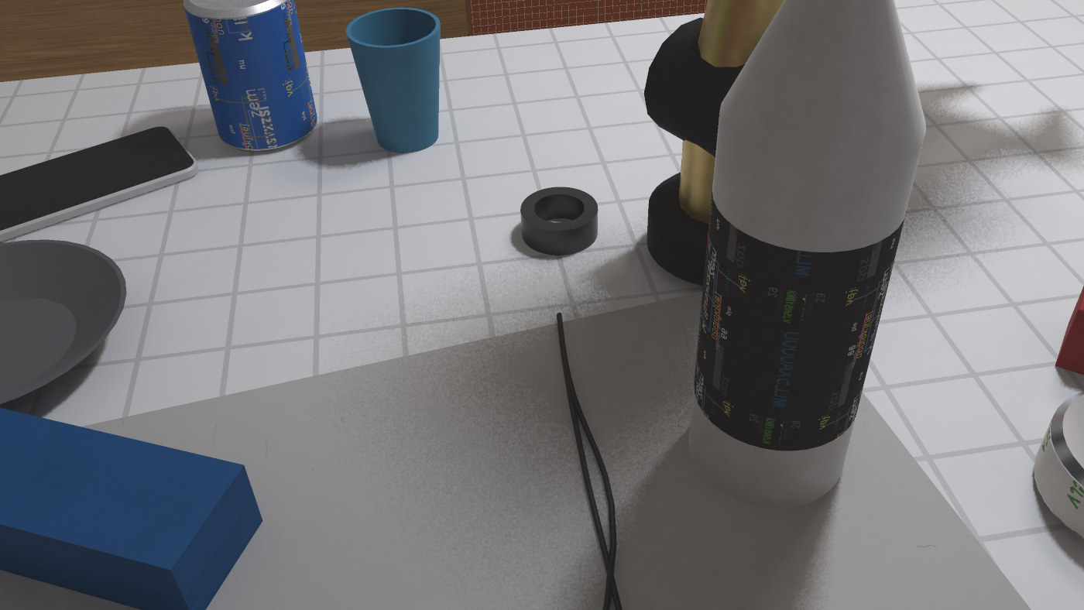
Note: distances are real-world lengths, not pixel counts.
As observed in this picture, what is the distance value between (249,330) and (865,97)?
0.379 metres

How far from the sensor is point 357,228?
656 millimetres

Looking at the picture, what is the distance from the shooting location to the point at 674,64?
0.547 metres

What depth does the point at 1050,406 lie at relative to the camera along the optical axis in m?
0.515

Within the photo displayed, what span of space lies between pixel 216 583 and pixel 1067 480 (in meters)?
0.381

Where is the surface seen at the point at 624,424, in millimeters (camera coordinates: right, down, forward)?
(42, 61, 512)

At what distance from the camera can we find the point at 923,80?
2.586 ft

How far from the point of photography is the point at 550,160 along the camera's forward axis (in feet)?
2.343

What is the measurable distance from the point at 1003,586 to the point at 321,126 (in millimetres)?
558

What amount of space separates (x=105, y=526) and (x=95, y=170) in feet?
1.203

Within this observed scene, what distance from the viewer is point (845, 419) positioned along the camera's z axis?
0.442 m

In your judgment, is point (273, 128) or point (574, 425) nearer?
point (574, 425)

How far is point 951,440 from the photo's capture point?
0.499m

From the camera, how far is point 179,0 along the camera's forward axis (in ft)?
9.086

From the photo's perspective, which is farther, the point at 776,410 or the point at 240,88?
the point at 240,88

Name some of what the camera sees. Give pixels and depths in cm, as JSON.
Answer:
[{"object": "cup", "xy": [399, 75], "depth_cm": 68.1}]

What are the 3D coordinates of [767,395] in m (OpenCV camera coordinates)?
(0.096, 0.038, 0.423)

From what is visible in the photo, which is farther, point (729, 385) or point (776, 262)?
point (729, 385)
